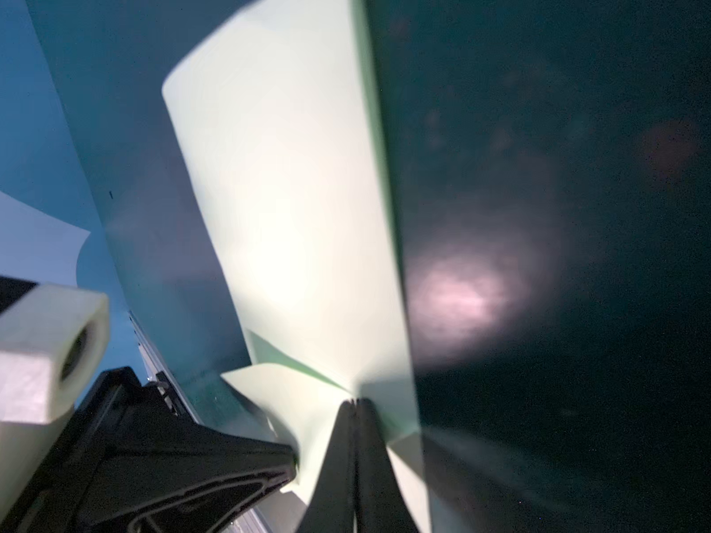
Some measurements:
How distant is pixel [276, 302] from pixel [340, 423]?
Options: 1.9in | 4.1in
1.9in
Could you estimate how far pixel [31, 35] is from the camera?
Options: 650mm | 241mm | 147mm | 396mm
396mm
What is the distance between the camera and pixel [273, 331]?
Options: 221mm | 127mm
127mm
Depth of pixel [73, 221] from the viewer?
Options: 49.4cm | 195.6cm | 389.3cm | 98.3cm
49.4cm
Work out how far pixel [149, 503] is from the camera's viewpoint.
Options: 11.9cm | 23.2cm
11.9cm
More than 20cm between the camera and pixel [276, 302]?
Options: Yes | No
No
